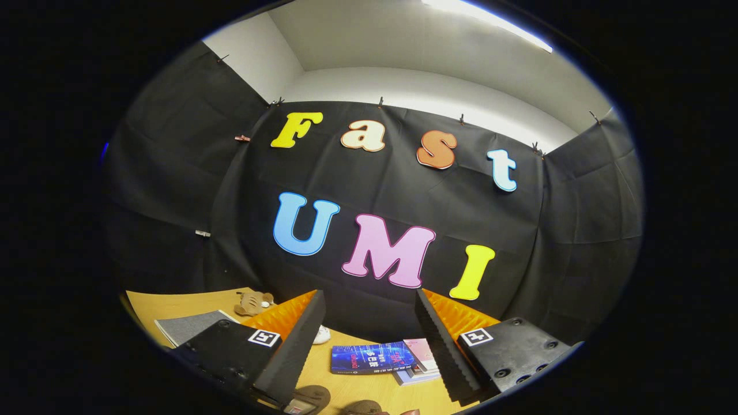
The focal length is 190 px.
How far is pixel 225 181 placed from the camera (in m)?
0.951

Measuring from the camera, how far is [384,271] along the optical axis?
2.563 ft

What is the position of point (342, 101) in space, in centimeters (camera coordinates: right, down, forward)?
(-21.5, -90.0, 106.9)

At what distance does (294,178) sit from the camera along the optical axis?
0.938 meters

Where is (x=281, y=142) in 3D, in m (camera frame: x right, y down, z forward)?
(-0.596, -0.540, 1.034)

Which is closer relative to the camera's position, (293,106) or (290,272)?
(290,272)

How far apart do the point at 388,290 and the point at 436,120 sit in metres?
1.072

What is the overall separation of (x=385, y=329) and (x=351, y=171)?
884mm

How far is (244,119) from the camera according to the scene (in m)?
1.003

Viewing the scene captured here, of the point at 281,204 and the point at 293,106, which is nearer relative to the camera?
the point at 281,204

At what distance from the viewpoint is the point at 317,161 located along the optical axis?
0.944 m

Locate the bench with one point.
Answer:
(346, 385)

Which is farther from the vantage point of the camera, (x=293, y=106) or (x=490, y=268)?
(x=293, y=106)

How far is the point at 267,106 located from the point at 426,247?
1.729 meters

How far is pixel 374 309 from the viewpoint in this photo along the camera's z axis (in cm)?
74.7

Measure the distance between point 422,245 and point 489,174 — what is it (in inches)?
21.19

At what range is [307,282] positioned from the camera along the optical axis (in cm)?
80.0

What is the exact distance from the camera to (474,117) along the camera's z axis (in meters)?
0.963
